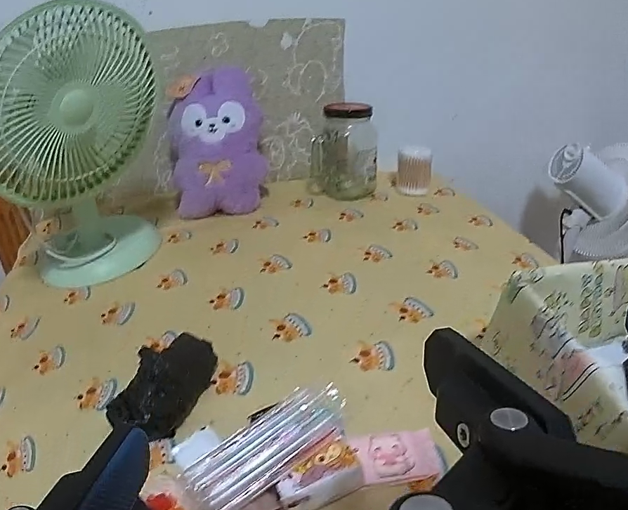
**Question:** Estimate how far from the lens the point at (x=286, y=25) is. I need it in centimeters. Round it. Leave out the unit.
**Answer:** 61

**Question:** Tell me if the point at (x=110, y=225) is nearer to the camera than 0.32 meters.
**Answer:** no

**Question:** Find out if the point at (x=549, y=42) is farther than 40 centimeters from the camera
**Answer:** yes

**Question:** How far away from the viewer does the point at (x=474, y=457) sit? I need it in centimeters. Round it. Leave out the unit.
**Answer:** 6

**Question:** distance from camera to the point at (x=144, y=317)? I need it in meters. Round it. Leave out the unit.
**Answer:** 0.40

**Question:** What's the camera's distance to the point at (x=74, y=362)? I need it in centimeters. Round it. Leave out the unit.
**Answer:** 34

